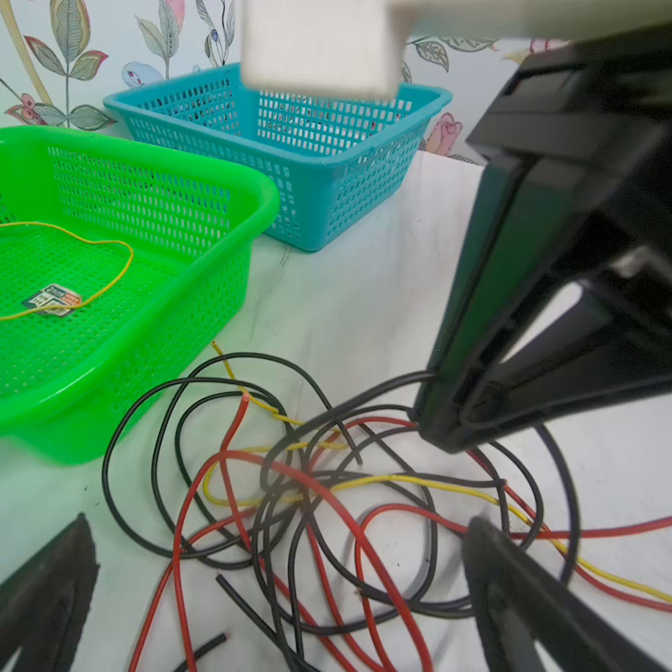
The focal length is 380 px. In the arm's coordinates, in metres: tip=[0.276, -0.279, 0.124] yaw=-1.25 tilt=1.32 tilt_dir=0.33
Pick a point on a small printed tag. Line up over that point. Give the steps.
Small printed tag: at (53, 301)
Where the gripper would land: (286, 648)
Gap right in the picture ~ -0.210 m
Gap up in the picture ~ 0.233 m
Picture right, in the arm's axes = (cos(yaw), sin(yaw)) = (cos(-1.25), sin(-1.25)) = (0.315, -0.949)
Picture up, in the arm's axes = (-sin(yaw), cos(yaw)) = (0.949, 0.315)
Move = gap right * picture right + gap up * picture up = -0.210 * (0.315, -0.949) + 0.233 * (0.949, 0.315) = (0.155, 0.273) m
Goal = tip + move = (0.276, -0.279) + (0.155, 0.273) = (0.431, -0.006) m
Distance to move = sqrt(0.155**2 + 0.273**2) = 0.314 m
Already lined up (within 0.02 m)? 0.314 >= 0.02, so no
